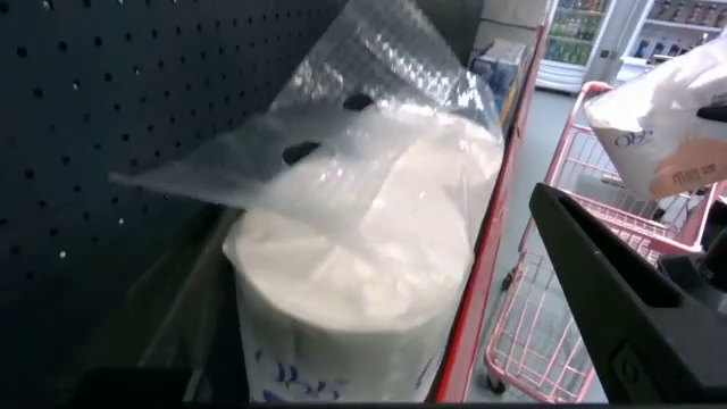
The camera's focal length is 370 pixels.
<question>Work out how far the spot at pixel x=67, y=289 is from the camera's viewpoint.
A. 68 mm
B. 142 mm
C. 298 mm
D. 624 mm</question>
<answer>C</answer>
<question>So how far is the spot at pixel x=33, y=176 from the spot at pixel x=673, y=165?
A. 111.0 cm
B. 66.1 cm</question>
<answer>B</answer>
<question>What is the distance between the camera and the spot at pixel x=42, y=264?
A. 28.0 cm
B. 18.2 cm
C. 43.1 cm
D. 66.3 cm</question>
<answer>A</answer>
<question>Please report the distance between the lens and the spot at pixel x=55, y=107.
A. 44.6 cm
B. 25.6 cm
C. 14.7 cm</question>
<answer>B</answer>
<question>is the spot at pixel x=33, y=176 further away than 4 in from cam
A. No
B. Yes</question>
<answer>B</answer>
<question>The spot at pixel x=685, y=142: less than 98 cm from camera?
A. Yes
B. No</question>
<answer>A</answer>
